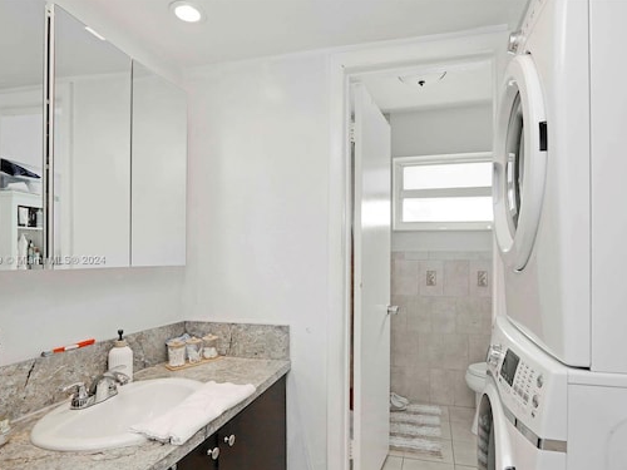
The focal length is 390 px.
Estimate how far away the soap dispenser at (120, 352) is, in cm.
155.9
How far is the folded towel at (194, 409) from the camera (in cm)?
122.1
